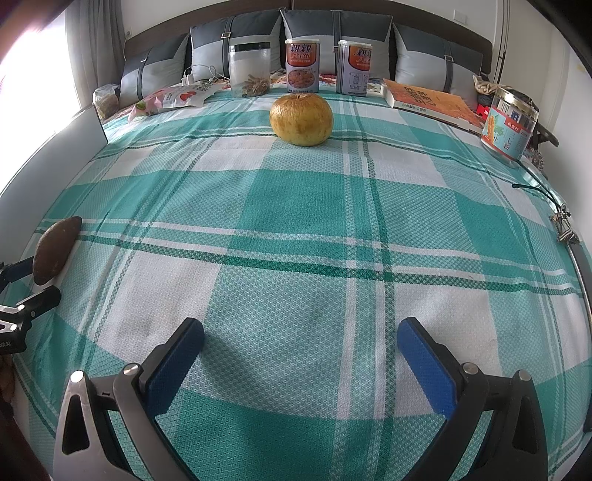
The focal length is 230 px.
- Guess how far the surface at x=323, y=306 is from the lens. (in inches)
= 4.6
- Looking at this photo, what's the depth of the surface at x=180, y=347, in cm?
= 7.9
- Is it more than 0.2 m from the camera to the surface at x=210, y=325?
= no
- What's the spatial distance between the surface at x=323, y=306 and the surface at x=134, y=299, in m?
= 0.117
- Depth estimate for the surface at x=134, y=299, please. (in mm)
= 115
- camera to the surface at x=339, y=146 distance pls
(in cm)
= 21.4
